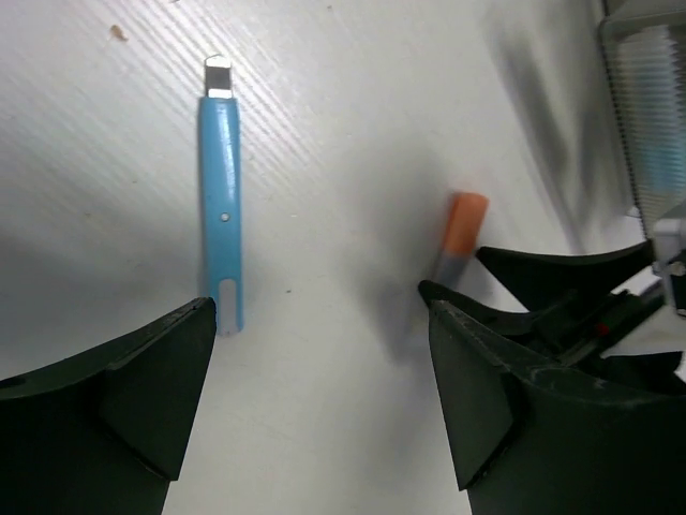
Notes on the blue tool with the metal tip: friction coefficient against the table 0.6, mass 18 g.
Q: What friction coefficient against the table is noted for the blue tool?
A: It is 0.6.
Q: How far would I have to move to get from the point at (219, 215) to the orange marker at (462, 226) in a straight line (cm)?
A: 16.5 centimeters
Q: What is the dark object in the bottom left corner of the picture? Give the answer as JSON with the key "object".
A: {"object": "gripper finger"}
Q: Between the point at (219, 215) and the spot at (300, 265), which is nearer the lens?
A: the point at (219, 215)
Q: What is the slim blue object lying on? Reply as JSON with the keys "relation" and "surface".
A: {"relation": "on", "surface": "white tabletop"}
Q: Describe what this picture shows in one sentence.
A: A slim blue tool with a metal tip lies on a white surface, while dark gripper fingers reach in from the bottom and another dark gripper on the right is at an orange-ended stick.
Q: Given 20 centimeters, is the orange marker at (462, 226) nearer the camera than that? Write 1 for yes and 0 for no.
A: 0
